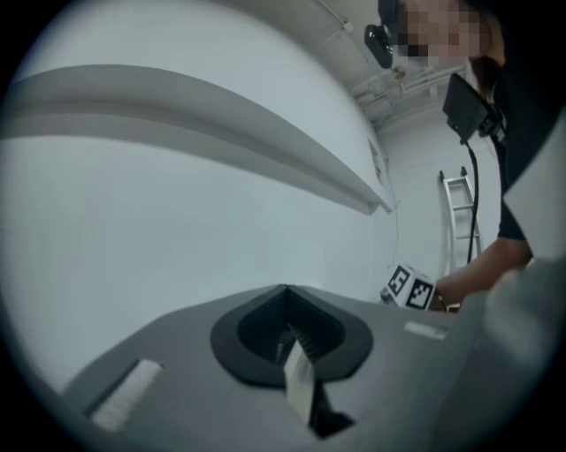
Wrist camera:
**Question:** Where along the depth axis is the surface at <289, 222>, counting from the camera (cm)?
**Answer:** 53.4

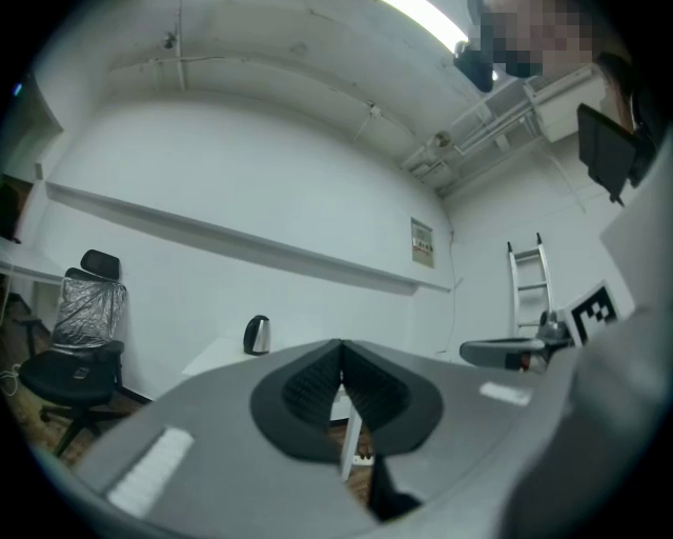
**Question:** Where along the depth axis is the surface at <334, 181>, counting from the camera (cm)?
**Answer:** 120.4

